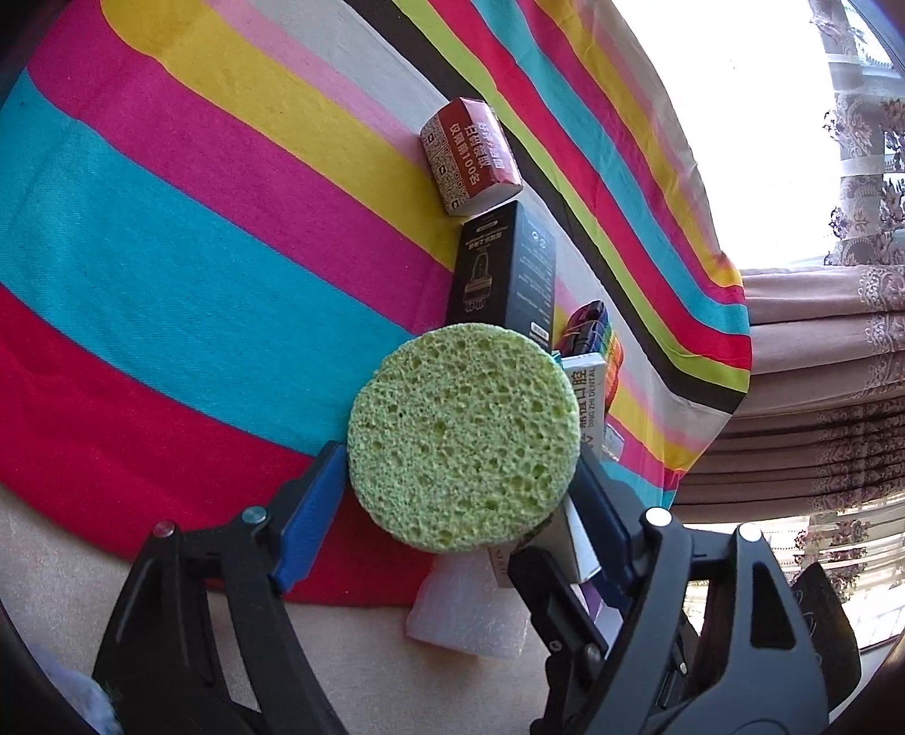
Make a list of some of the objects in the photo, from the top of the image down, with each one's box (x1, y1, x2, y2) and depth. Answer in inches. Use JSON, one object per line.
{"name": "red and white box", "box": [420, 98, 523, 217], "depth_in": 6.0}
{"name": "black box", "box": [446, 201, 555, 352], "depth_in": 5.9}
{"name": "white box", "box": [561, 352, 607, 459], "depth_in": 7.5}
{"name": "white box", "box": [488, 495, 600, 587], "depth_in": 4.1}
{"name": "translucent white plastic cup", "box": [406, 549, 529, 659], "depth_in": 4.3}

